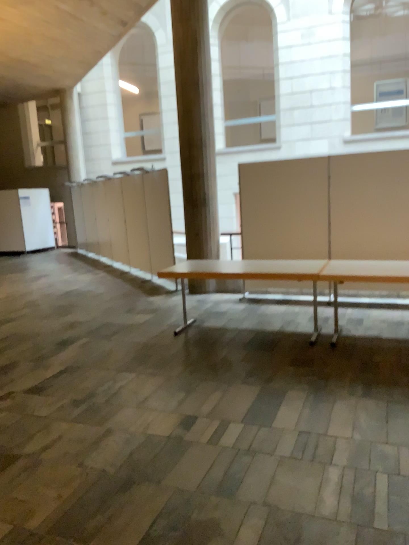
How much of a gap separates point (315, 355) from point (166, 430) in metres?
1.74

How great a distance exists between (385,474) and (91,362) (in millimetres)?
2774

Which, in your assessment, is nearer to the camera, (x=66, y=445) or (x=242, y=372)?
(x=66, y=445)

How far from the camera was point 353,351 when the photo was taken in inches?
166

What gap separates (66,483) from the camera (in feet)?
8.22

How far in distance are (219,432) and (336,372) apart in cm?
130

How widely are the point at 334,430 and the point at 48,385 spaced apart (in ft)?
7.61

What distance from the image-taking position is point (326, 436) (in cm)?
284

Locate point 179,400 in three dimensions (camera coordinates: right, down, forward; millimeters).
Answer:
(-199, 973, 3443)

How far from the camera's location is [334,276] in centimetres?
432

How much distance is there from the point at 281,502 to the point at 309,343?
94.2 inches

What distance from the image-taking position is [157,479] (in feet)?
8.19

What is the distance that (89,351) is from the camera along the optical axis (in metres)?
4.61

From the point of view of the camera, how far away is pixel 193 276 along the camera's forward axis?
4.75 metres

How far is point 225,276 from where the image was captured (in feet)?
15.3

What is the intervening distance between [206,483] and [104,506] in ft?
1.76

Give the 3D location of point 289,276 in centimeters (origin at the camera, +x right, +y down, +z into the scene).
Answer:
(83, 6, 448)

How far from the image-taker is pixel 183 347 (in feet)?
15.2

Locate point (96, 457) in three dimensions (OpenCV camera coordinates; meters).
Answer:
(-0.65, 1.12, 2.73)
